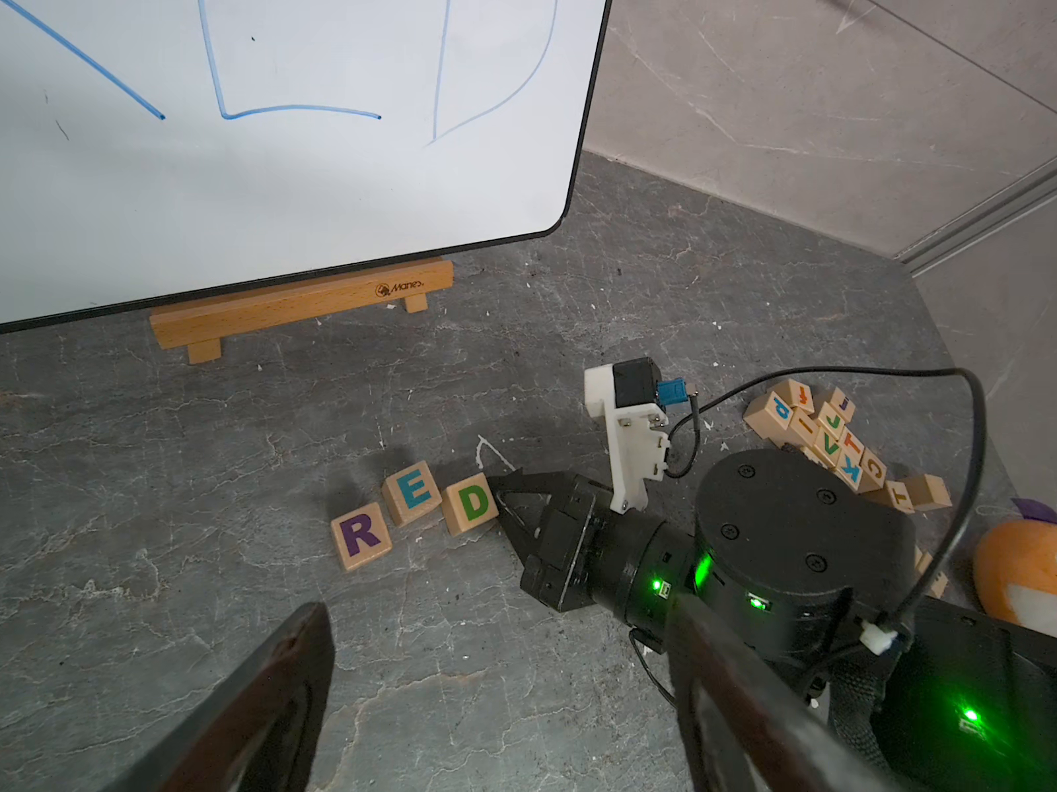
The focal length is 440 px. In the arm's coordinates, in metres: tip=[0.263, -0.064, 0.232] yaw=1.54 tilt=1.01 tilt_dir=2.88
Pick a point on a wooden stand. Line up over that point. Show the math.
Wooden stand: at (193, 325)
Going straight down, the gripper lands at: (379, 635)
Offset right in the image ≈ -0.131 m
Offset up in the image ≈ 0.150 m
Image right, in the arm's axes = (cos(yaw), sin(yaw)) = (cos(1.54), sin(1.54)) = (0.031, 1.000)
Image up, in the arm's axes = (-sin(yaw), cos(yaw)) = (-1.000, 0.031)
Move = offset right × image right + offset up × image up = -0.131 × (0.031, 1.000) + 0.150 × (-1.000, 0.031) = (-0.154, -0.126) m
New position = tip + move = (0.263, -0.064) + (-0.154, -0.126) = (0.109, -0.190) m
Distance to move = √((-0.154)² + (-0.126)²) = 0.199 m
Lined up to begin with (within 0.02 m)? 0.199 ≥ 0.02, so no
